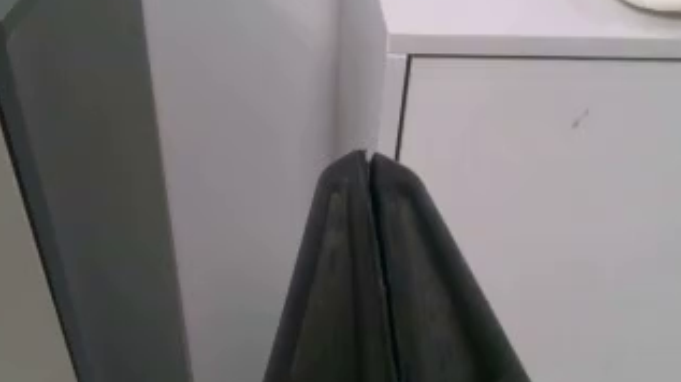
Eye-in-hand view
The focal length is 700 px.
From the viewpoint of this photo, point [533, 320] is 38 centimeters away.
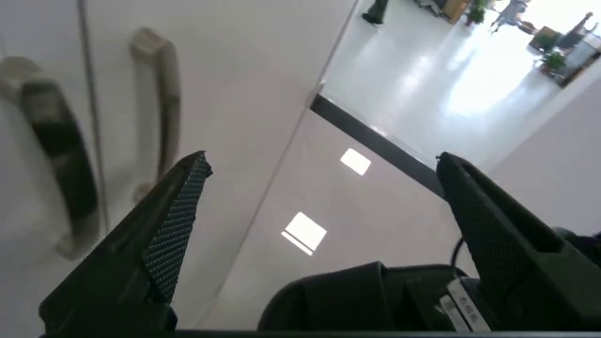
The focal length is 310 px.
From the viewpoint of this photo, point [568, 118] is 102 centimeters away.
